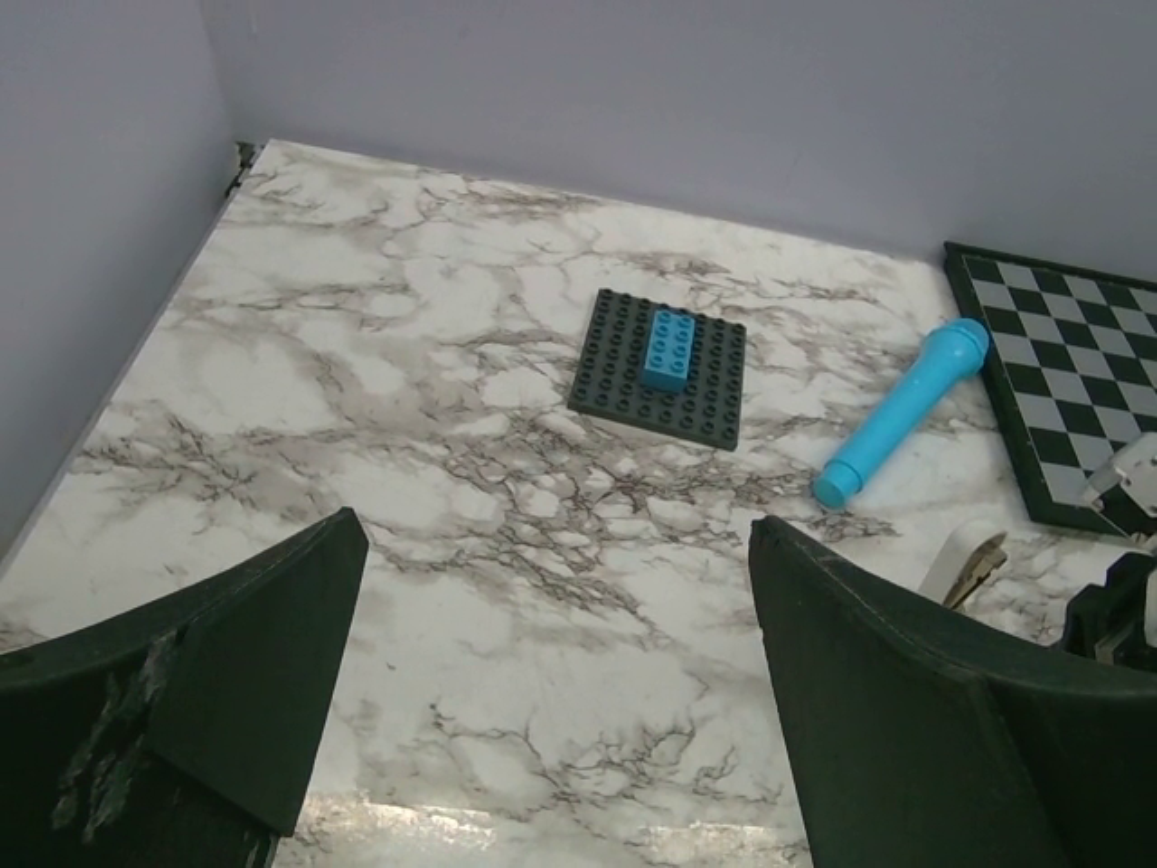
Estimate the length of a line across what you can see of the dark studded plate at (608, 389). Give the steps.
Actual span ≈ 12.6 cm
Edges: (584, 348), (741, 389)
Apparent span = √((741 − 584)² + (389 − 348)²) = 162 px
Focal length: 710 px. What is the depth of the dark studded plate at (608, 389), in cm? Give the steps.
Distance = focal length × actual span / apparent span = 710 × 12.6 / 162 = 55.2 cm
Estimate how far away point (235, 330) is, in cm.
51.5
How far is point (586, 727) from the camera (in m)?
0.39
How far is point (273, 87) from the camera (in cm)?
62.5
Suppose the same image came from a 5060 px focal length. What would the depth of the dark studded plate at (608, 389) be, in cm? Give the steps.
Distance = focal length × actual span / apparent span = 5060 × 12.6 / 162 = 393.6 cm
